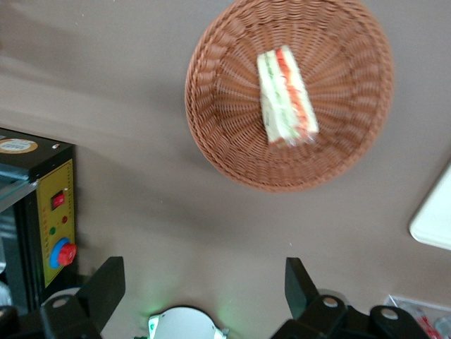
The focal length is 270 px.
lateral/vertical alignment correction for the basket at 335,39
Move the gripper 17.0 centimeters to the right and 20.4 centimeters up.

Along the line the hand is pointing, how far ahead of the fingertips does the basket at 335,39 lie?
26.5 centimeters ahead.

